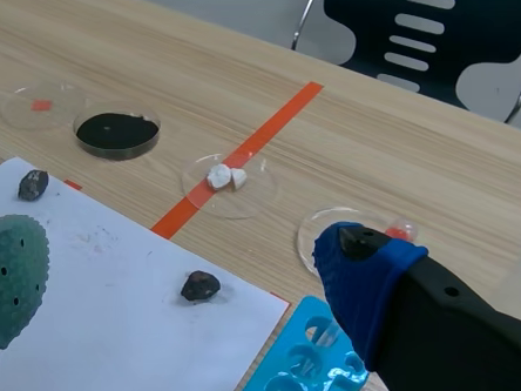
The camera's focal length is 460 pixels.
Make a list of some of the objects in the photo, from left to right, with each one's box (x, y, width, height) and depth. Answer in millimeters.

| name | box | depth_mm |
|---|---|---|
| clear petri dish | [0, 81, 86, 49] | 499 |
| dark rock | [18, 170, 31, 31] | 390 |
| red plastic object | [32, 100, 21, 12] | 498 |
| petri dish with black powder | [74, 101, 87, 60] | 469 |
| dark rock | [181, 271, 40, 30] | 330 |
| clear petri dish | [182, 154, 96, 64] | 427 |
| white stone | [207, 164, 25, 26] | 417 |
| white stone | [231, 168, 17, 23] | 423 |
| clear petri dish | [297, 207, 94, 69] | 400 |
| red plastic object | [385, 227, 26, 14] | 403 |

